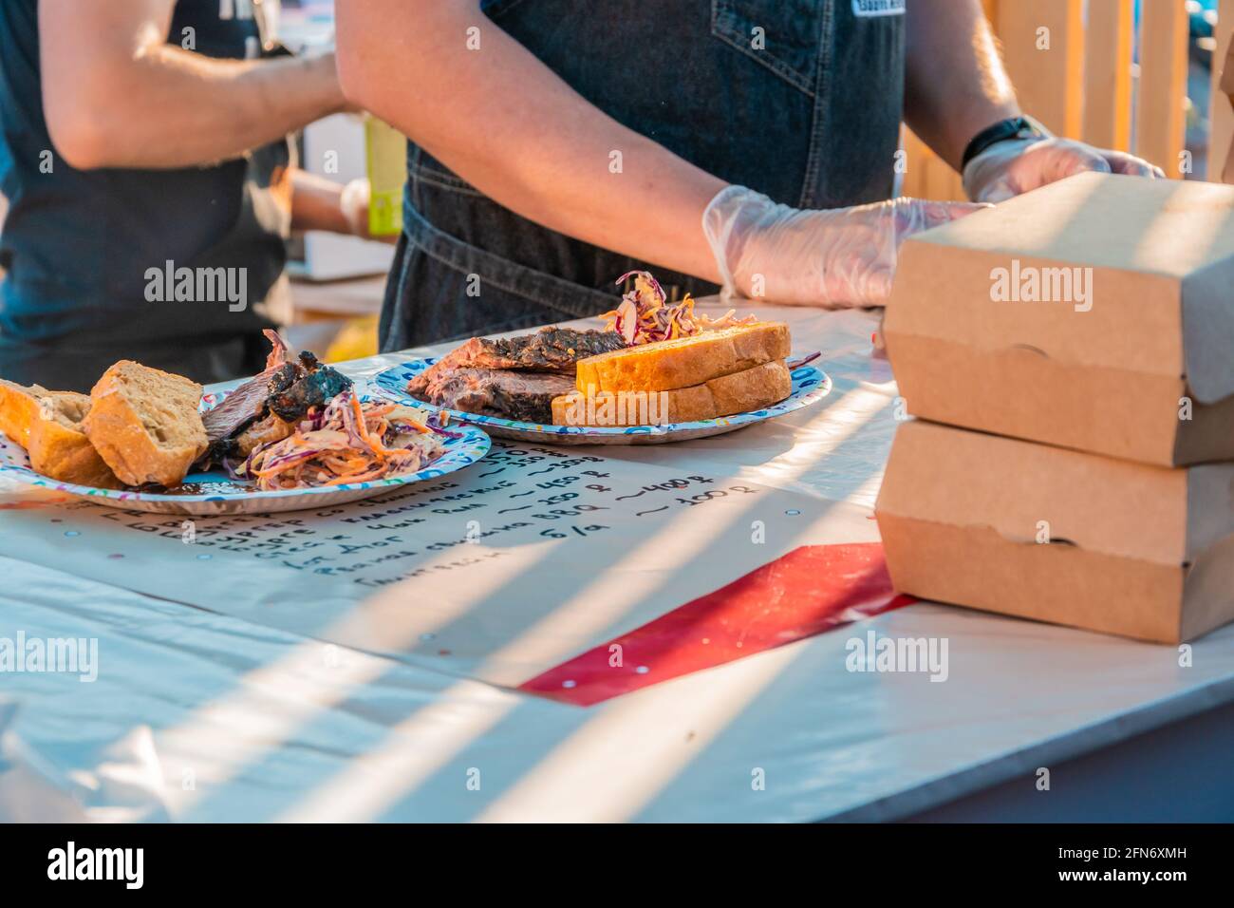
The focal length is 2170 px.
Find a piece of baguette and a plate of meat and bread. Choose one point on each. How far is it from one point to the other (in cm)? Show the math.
Piece of baguette: pixel (679, 399), depth ≈ 112.9 cm
Plate of meat and bread: pixel (618, 376), depth ≈ 112.3 cm
Difference across the image ≈ 3.4 cm
Depth difference = 112.9 - 112.3 = 0.6 cm
Straight-line distance = √(difference across the image² + depth difference²) = √(3.4² + 0.6²) = 3.5 cm
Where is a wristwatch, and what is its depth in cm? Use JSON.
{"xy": [1002, 135], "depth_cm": 167.6}
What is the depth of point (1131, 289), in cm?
86.6
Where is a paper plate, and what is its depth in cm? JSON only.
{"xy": [702, 428], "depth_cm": 111.7}
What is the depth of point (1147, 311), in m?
0.863
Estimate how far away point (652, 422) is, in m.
1.124
